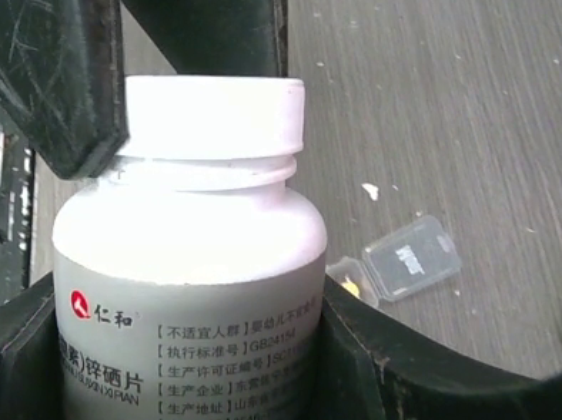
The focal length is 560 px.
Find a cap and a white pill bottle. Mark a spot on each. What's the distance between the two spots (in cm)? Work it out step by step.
Cap: pixel (181, 117), depth ≈ 8.4 cm
White pill bottle: pixel (191, 254), depth ≈ 8.5 cm
Gap across the image ≈ 2.1 cm
Depth gap = 8.5 − 8.4 = 0.1 cm
Straight-line distance = √(gap across the image² + depth gap²) = √(2.1² + 0.1²) = 2.1 cm
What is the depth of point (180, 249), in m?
0.09
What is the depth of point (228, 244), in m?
0.09
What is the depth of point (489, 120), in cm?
30.7
